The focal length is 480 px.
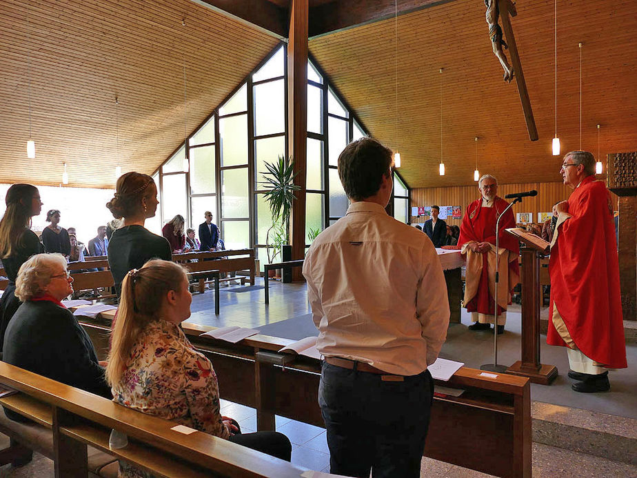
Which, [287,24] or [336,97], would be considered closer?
[287,24]

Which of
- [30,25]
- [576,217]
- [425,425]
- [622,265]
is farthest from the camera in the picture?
[30,25]

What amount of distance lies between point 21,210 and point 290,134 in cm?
626

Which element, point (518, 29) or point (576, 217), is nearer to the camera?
point (576, 217)

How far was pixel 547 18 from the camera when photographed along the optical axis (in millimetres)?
7172

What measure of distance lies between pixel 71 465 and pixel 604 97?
942cm

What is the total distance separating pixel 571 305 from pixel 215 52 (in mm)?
8065

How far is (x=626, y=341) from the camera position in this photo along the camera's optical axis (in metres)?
3.99

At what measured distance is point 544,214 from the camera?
11.5 meters

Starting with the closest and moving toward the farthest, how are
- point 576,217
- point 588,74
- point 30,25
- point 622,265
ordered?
point 576,217
point 622,265
point 30,25
point 588,74

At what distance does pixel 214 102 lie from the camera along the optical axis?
10648 mm

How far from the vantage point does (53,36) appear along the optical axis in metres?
7.07

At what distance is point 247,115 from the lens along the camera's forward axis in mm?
10414

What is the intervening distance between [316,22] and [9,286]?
24.6 ft

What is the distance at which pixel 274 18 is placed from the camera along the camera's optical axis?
27.6 ft

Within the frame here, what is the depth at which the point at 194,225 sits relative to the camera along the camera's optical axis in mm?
11539

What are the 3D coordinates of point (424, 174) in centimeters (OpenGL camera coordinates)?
(275, 168, -1250)

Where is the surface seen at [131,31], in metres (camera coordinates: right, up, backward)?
(-2.99, 3.32, -7.70)

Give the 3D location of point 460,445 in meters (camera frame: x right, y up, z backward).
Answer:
(0.54, -0.78, -1.81)

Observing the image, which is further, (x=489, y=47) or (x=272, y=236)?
(x=272, y=236)

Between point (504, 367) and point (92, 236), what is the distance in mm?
10393

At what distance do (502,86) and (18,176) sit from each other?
931 cm

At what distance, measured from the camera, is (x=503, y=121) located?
9.70m
